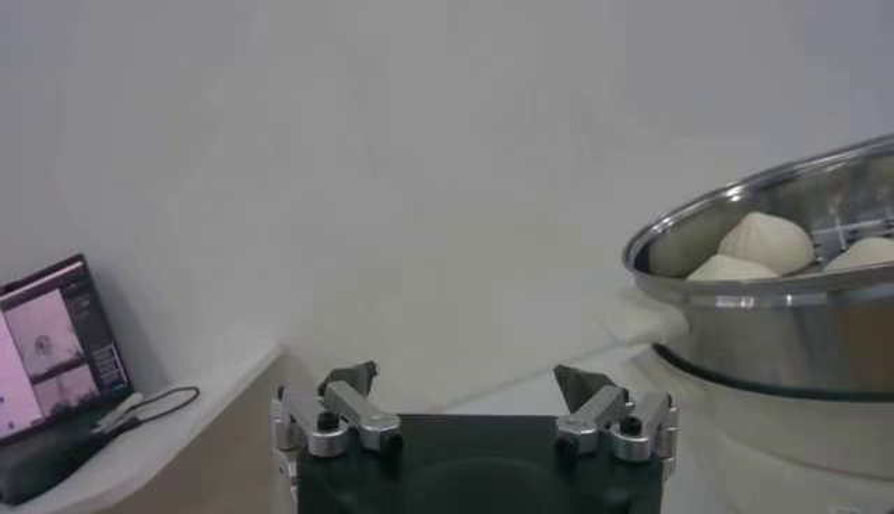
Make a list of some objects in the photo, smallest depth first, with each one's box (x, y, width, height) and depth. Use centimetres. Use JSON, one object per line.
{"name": "stainless steel steamer pot", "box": [623, 134, 271, 267], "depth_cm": 24.2}
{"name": "white steamed bun", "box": [687, 254, 91, 27], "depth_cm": 35.5}
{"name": "white steamed bun", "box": [718, 212, 96, 63], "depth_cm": 39.8}
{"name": "black laptop", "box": [0, 256, 133, 227], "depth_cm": 73.2}

